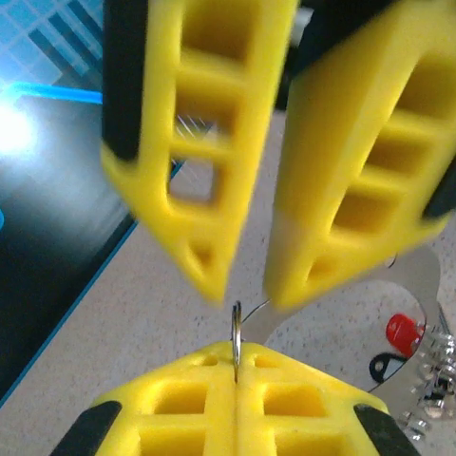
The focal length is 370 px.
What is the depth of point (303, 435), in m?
0.058
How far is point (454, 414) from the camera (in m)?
0.204
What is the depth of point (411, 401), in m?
0.213
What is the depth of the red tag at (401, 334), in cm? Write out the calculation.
Actual span ≈ 2.2 cm
Opposite edges: (395, 347), (410, 319)
Apparent span = √((410 − 395)² + (347 − 319)²) = 32 px
Depth = focal length × actual span / apparent span = 370 × 2.2 / 32 = 25.4 cm
